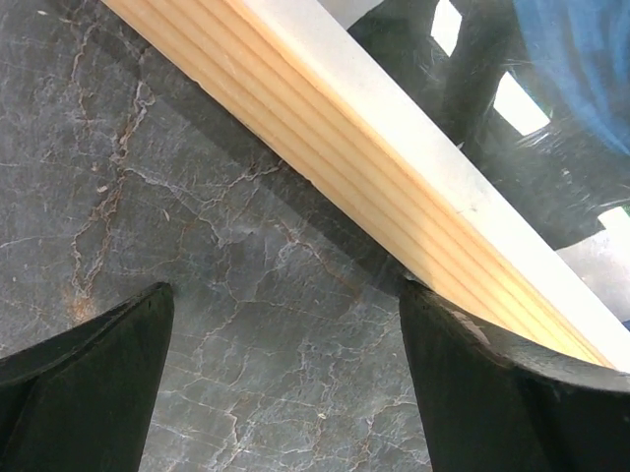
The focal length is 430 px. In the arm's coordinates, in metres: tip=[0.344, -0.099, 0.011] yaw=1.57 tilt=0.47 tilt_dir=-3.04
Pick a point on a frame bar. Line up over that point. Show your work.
Frame bar: at (340, 129)
Going straight down, the gripper lands at: (284, 287)
Error right in the picture ≈ 0.016 m
Error up in the picture ≈ 0.058 m
Picture right, in the arm's axes = (cos(yaw), sin(yaw)) = (cos(1.57), sin(1.57)) = (0.001, 1.000)
Picture up, in the arm's axes = (-sin(yaw), cos(yaw)) = (-1.000, 0.001)
Move = error right · picture right + error up · picture up = 0.016 · (0.001, 1.000) + 0.058 · (-1.000, 0.001) = (-0.058, 0.016) m
Target = tip + move = (0.344, -0.099) + (-0.058, 0.016) = (0.286, -0.083) m
Length of the move = √((-0.058)² + 0.016²) = 0.060 m
Lined up to begin with (within 0.02 m)? 0.060 ≥ 0.02, so no
